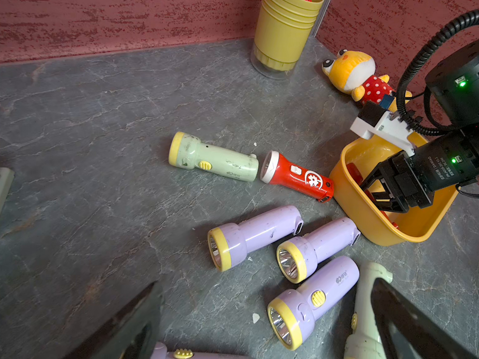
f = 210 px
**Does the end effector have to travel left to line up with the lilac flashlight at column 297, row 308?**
No.

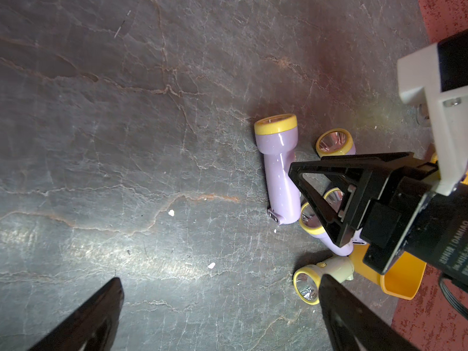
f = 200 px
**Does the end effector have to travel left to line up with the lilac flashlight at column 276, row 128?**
No.

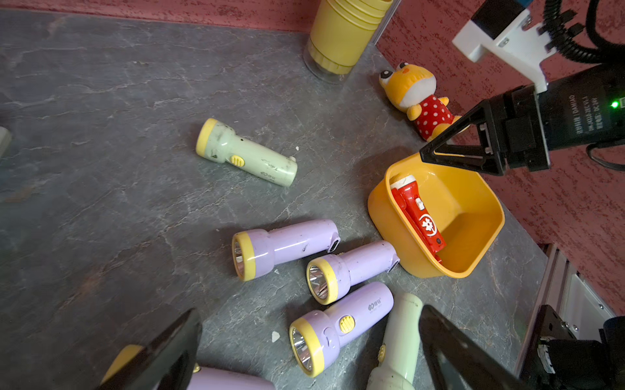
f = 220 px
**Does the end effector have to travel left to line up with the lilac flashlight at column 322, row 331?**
No.

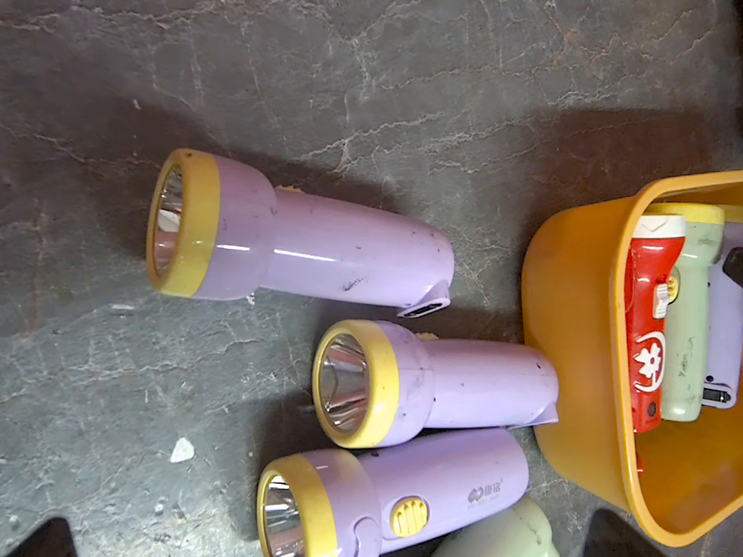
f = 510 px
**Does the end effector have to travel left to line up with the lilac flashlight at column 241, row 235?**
Yes.

